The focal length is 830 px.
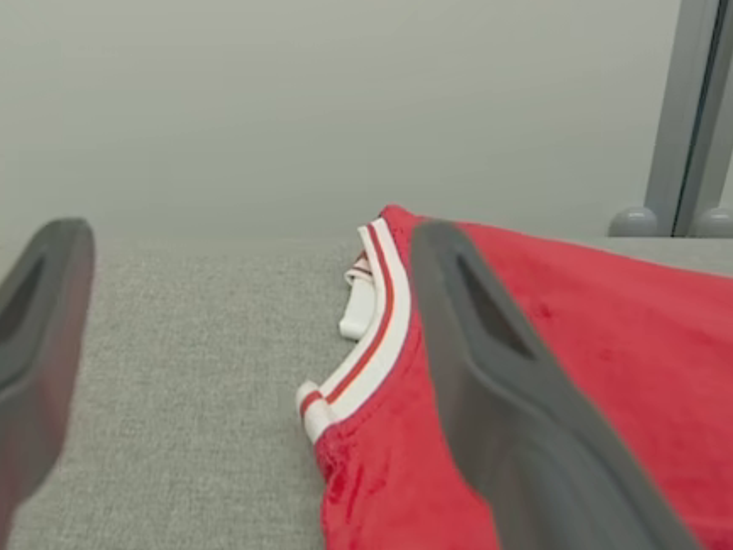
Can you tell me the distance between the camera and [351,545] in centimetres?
24.4

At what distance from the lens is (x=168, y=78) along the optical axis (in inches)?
26.45

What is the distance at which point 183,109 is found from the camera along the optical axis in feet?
2.25

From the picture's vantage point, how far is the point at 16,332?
0.08 m

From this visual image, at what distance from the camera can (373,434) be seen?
0.28 meters

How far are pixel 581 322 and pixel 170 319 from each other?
0.566 feet

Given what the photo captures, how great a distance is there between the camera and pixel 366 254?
41.5 centimetres

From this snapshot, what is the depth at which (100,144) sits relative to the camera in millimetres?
702

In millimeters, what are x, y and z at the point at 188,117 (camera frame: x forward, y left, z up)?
(690, 150, 134)

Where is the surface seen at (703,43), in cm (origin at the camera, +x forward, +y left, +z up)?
(67.3, -26.8, 18.6)

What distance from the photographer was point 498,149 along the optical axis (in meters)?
0.71

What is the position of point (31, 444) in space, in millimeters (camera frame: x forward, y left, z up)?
(80, 33, -17)

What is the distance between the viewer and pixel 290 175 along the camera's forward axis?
2.366 feet

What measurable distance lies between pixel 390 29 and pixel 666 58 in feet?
0.72

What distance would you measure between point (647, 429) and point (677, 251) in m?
0.20

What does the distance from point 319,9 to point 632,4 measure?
0.24m

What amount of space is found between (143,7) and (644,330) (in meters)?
0.49
